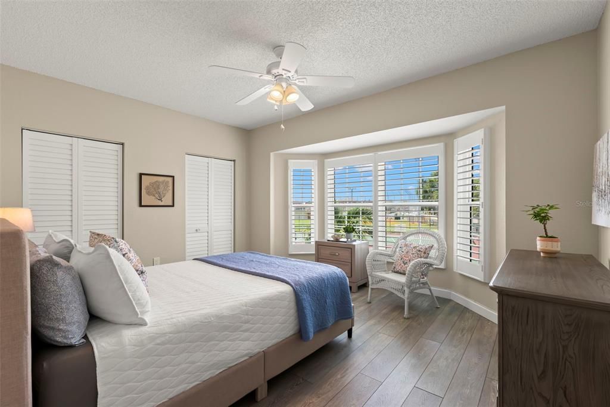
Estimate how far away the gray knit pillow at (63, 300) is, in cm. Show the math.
Edges: (58, 258), (61, 346)
True size ≈ 36.4 cm
Size in pixels = √((61 - 58)² + (346 - 258)²) = 88 px
Focal length ≈ 290 px
Depth = focal length · true size / size in pixels = 290 · 36.4 / 88 = 120.0 cm
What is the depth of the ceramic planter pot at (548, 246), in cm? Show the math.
Edges: (536, 246), (560, 246)
True size ≈ 16.4 cm
Size in pixels = 560 - 536 = 24 px
Depth = focal length · true size / size in pixels = 290 · 16.4 / 24 = 198.2 cm
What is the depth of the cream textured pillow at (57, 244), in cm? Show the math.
Edges: (44, 239), (72, 251)
True size ≈ 18.0 cm
Size in pixels = √((72 - 44)² + (251 - 239)²) = 30 px
Depth = focal length · true size / size in pixels = 290 · 18.0 / 30 = 174.0 cm
